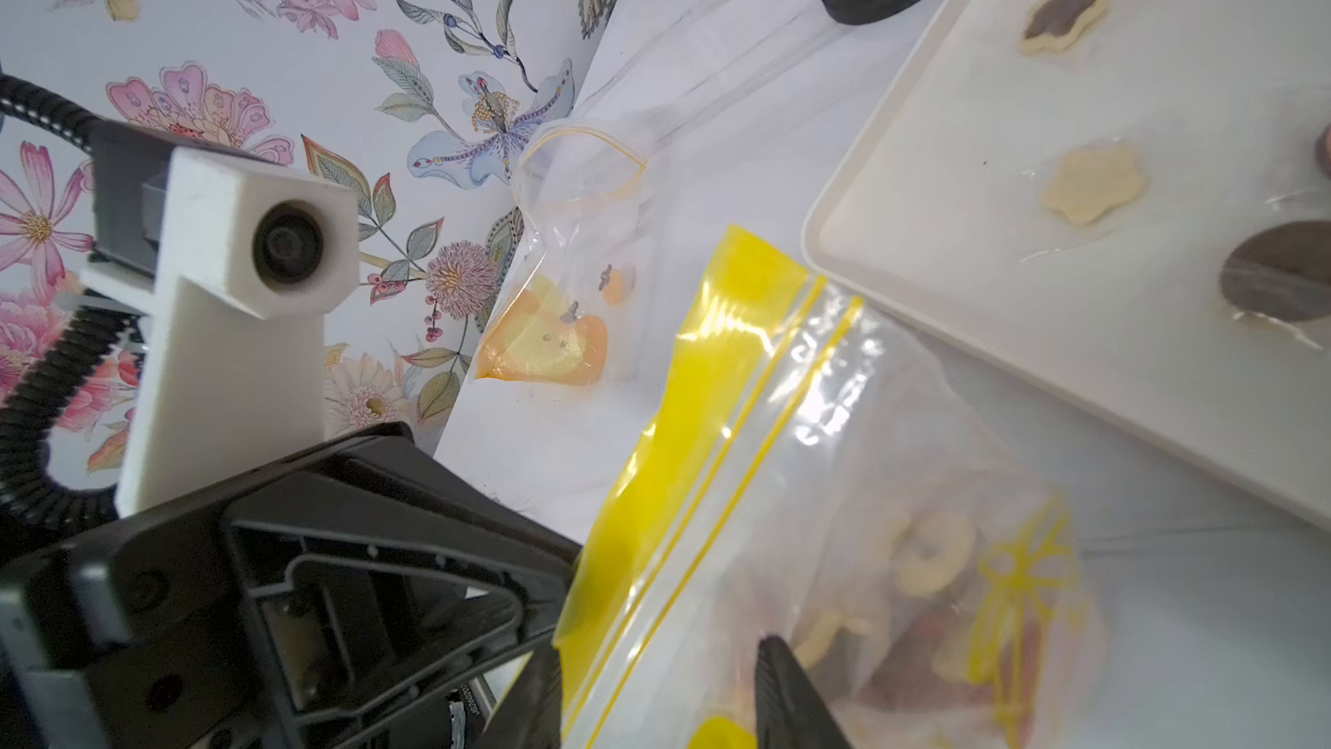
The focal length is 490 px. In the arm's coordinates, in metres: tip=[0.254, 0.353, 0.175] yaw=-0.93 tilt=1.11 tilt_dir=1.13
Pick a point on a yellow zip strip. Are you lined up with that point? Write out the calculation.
Yellow zip strip: pixel (853, 308)
Going straight down, the gripper lands at: (920, 673)
Offset right in the image: about 0.050 m, after correcting for the viewing angle (in raw pixels, the point is left of the landing spot)
Offset up in the image: about 0.057 m
Image right, in the arm's axes = (cos(yaw), sin(yaw)) = (cos(-0.93), sin(-0.93)) = (0.598, -0.802)
Image up, in the arm's axes = (-sin(yaw), cos(yaw)) = (0.802, 0.598)
Move = offset right * image right + offset up * image up = 0.050 * (0.598, -0.802) + 0.057 * (0.802, 0.598) = (0.076, -0.006) m
New position = tip + move = (0.254, 0.353) + (0.076, -0.006) = (0.330, 0.347) m
Distance to move = sqrt(0.076^2 + (-0.006)^2) = 0.076 m
Lined up (within 0.02 m)? 0.076 >= 0.02, so no
